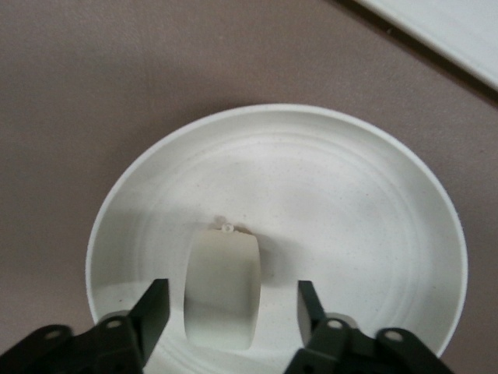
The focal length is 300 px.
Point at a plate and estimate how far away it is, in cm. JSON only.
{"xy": [346, 213], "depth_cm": 16.4}
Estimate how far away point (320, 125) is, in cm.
14.1
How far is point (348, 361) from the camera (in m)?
0.100
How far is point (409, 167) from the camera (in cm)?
14.2
